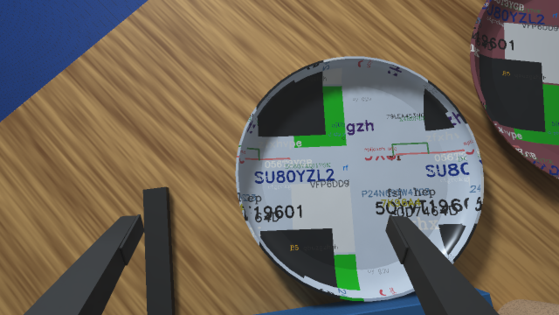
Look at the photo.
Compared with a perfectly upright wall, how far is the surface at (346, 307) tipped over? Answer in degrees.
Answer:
0
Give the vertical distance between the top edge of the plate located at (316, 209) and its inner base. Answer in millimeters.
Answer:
14
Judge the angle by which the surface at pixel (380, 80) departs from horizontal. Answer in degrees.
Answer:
24
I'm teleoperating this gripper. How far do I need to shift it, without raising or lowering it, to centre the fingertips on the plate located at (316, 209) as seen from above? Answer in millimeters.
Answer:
67
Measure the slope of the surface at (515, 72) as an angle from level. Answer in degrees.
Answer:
0
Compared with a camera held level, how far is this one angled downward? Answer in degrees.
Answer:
78
